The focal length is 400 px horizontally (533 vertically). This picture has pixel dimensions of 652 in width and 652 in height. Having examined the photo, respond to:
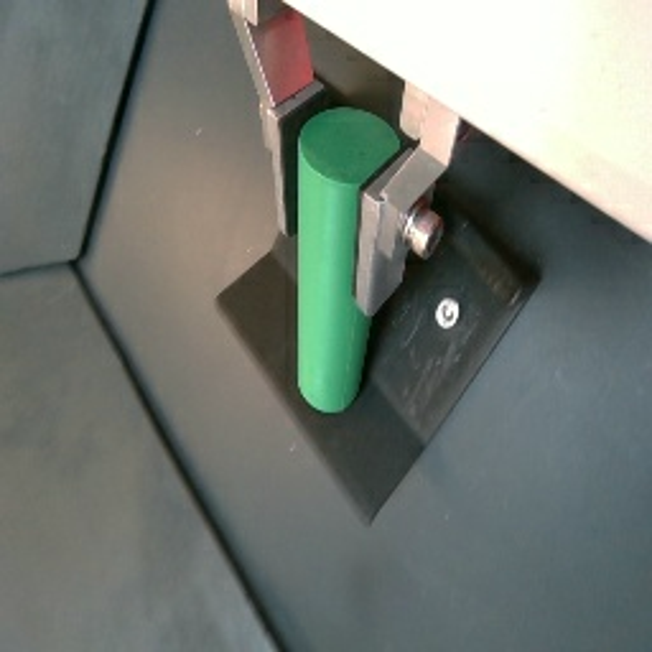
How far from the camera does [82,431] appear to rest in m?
0.305

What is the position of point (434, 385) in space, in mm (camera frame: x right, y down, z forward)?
(55, 21, 189)

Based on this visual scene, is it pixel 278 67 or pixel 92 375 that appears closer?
pixel 278 67

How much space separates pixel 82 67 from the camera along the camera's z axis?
29.1 cm

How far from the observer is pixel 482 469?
0.613 ft

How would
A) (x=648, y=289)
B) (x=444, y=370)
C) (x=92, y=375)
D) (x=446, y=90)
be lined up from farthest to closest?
(x=92, y=375)
(x=444, y=370)
(x=648, y=289)
(x=446, y=90)

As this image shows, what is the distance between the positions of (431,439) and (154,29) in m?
0.283

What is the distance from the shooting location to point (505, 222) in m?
0.175

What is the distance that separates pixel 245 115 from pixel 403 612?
23.6 cm

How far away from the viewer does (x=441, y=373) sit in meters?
0.187

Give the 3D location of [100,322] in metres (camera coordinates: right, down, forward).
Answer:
(-0.189, -0.002, 0.343)

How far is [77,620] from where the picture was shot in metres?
0.259

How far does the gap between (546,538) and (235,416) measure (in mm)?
186

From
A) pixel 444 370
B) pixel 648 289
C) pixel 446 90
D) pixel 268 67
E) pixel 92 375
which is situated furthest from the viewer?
pixel 92 375

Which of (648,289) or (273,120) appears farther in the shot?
(648,289)

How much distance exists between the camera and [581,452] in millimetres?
165

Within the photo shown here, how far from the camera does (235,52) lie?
24.7cm

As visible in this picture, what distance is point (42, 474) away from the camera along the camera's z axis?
0.293 m

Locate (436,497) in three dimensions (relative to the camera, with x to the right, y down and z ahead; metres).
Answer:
(0.060, 0.065, 0.200)

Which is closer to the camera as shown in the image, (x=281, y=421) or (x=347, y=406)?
(x=347, y=406)

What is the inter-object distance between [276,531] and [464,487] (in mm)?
126

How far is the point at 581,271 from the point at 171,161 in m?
0.258

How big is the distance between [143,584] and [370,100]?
10.60 inches
